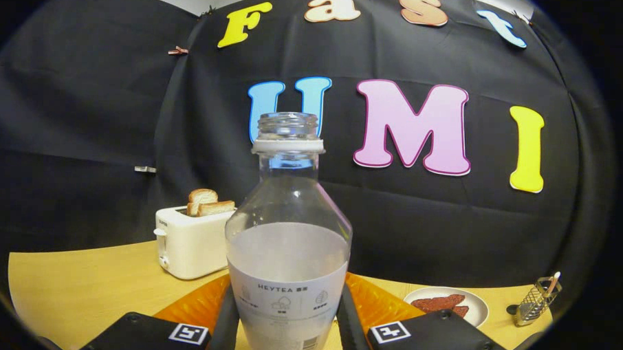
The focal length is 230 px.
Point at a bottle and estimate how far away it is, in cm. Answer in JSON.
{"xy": [287, 229], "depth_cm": 8.9}
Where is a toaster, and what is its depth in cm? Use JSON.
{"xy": [192, 246], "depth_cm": 40.4}
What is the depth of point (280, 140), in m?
0.09
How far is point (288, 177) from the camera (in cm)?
9.9
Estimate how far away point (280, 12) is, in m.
0.72
